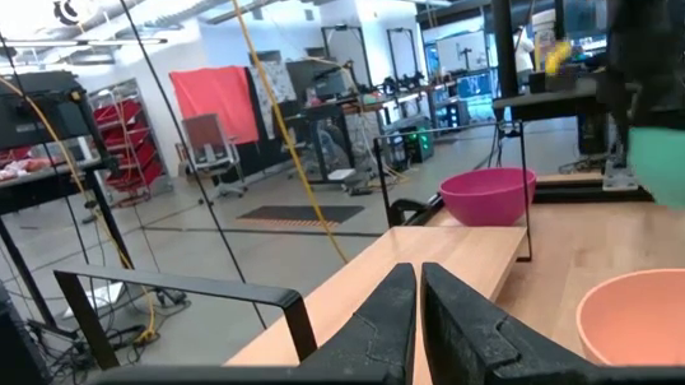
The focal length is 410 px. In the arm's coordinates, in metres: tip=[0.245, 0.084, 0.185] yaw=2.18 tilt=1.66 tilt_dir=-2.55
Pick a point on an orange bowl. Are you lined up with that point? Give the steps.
Orange bowl: at (660, 316)
Where the gripper would land if lowered straight down: below the picture
Error right in the picture ≈ 0.171 m
Error up in the picture ≈ 0.179 m
Picture right, in the arm's axes = (cos(yaw), sin(yaw)) = (cos(2.18), sin(2.18)) = (-0.572, 0.820)
Picture up, in the arm's axes = (-sin(yaw), cos(yaw)) = (-0.820, -0.572)
Move = error right × picture right + error up × picture up = 0.171 × (-0.572, 0.820) + 0.179 × (-0.820, -0.572) = (-0.245, 0.038) m
New position = tip + move = (0.245, 0.084) + (-0.245, 0.038) = (0.000, 0.122) m
Length of the move = √((-0.245)² + 0.038²) = 0.248 m
Lined up (within 0.02 m)? 0.248 ≥ 0.02, so no
